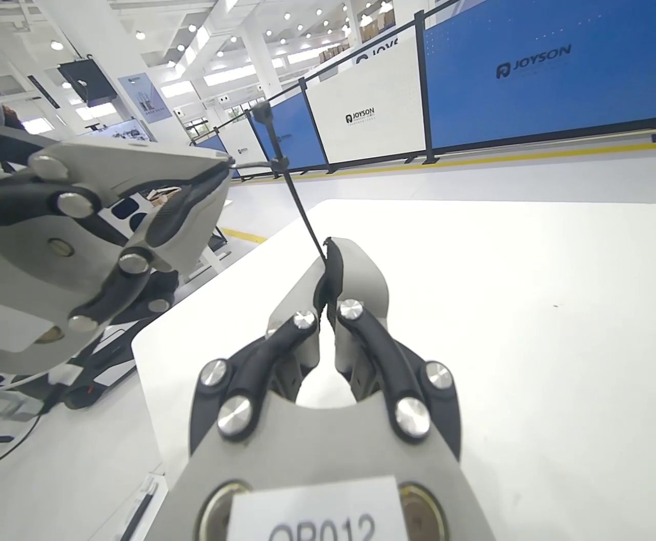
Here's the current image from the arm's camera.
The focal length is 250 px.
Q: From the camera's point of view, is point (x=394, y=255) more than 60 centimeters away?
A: nope
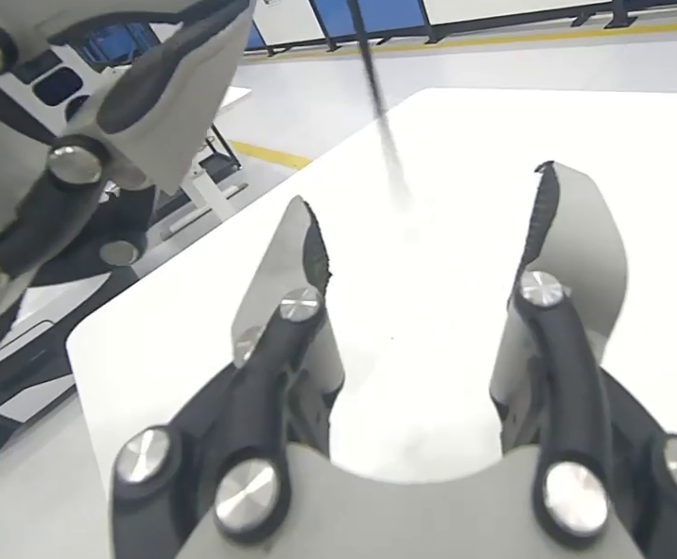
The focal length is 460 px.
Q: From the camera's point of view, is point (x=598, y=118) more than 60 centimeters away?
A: nope
